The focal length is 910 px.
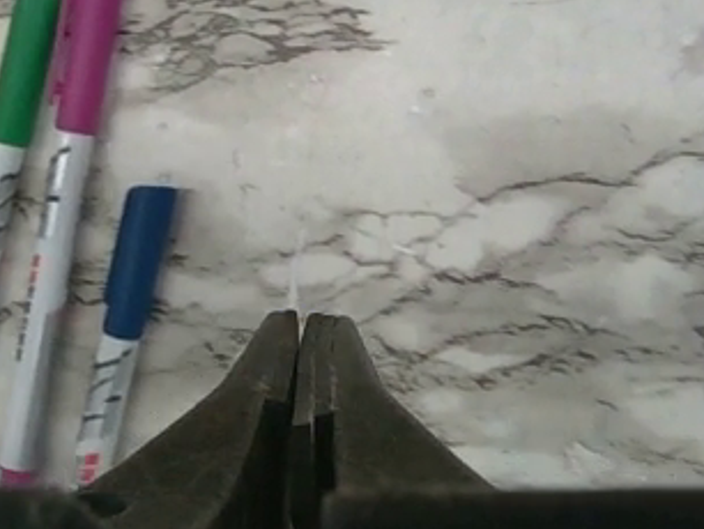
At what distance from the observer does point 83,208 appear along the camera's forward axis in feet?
0.804

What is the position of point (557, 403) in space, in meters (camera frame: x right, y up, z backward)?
(0.051, -0.034, -0.228)

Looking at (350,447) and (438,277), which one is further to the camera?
(438,277)

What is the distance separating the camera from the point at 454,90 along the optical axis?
0.735ft

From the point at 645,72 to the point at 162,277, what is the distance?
13.4 centimetres

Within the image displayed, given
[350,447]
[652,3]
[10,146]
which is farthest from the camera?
[10,146]

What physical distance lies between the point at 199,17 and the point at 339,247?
7.0 centimetres

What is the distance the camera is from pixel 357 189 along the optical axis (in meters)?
0.231

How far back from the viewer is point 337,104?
0.753 ft

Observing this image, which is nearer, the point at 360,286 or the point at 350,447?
the point at 350,447

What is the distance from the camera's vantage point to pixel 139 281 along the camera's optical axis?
0.235 meters

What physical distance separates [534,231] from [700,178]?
41mm

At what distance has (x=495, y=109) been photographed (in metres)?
0.223

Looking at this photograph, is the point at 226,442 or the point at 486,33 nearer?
the point at 226,442

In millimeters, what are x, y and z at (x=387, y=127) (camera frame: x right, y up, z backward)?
(9, 35, -228)

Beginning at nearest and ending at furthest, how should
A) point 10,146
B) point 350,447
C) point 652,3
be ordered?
point 350,447 < point 652,3 < point 10,146

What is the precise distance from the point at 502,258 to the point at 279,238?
0.057m

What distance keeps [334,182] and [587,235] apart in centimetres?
6.4

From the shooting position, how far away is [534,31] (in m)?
0.219

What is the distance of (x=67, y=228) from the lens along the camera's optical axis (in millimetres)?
244

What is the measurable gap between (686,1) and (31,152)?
17.4cm

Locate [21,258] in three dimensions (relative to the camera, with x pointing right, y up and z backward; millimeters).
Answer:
(-91, 2, -250)

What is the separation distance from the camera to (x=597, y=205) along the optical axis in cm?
22.1
